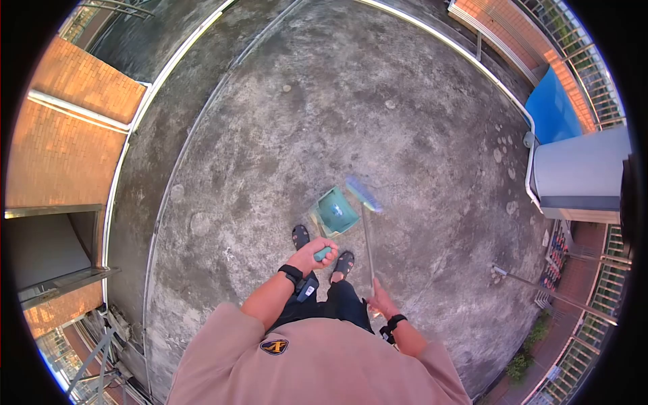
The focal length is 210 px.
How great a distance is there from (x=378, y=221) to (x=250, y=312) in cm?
100.4

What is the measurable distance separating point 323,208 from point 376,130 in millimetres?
593

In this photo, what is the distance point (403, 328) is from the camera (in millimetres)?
433

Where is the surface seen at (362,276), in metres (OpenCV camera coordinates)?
(0.264, 0.443, 1.235)

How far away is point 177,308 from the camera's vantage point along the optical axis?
1233 millimetres

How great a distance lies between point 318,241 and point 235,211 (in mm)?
881

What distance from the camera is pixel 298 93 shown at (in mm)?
1207

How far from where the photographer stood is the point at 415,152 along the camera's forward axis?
3.948ft

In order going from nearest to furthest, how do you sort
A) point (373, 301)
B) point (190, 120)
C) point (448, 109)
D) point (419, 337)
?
1. point (419, 337)
2. point (373, 301)
3. point (448, 109)
4. point (190, 120)

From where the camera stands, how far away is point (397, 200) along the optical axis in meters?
1.218

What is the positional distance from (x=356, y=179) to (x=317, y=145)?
31.4 cm

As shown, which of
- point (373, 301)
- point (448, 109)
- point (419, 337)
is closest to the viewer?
point (419, 337)

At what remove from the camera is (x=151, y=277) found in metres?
1.218

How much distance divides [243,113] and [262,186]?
519mm

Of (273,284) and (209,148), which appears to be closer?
(273,284)

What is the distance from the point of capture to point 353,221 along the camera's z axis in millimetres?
1227

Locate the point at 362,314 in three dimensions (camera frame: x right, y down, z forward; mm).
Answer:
(140, 359, 610)

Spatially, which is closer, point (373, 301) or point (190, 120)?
point (373, 301)

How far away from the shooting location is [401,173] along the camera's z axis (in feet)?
3.980

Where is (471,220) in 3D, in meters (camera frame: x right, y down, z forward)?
(1.086, 0.100, 1.195)

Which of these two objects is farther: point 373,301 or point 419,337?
point 373,301

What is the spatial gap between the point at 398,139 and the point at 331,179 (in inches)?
19.63

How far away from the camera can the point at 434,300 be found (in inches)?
47.43
